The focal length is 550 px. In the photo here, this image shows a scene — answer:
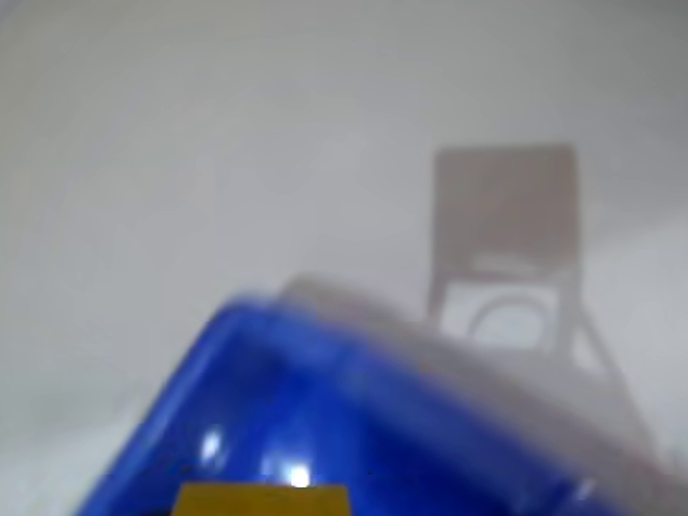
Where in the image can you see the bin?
(445, 453)

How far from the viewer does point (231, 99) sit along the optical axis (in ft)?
0.804

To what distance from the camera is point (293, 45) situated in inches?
9.61

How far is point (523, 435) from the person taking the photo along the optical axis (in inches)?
7.37

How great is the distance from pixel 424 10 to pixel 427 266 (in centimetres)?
10.8

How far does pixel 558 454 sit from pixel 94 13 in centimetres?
29.3

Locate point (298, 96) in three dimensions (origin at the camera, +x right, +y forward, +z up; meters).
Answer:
(-0.019, 0.236, 0.069)

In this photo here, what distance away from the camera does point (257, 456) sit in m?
0.205

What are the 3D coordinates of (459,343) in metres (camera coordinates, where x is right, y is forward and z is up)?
(0.041, 0.199, -0.030)

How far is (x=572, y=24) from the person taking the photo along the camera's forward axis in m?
0.213

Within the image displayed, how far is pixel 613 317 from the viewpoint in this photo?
189 millimetres

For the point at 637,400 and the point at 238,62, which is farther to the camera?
the point at 238,62

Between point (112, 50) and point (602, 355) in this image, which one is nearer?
point (602, 355)

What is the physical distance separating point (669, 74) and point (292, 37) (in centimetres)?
14.8

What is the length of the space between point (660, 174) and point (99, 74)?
25.1cm

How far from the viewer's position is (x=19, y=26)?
0.296 metres

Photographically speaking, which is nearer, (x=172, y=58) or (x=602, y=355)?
(x=602, y=355)

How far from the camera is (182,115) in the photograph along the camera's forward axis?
250mm
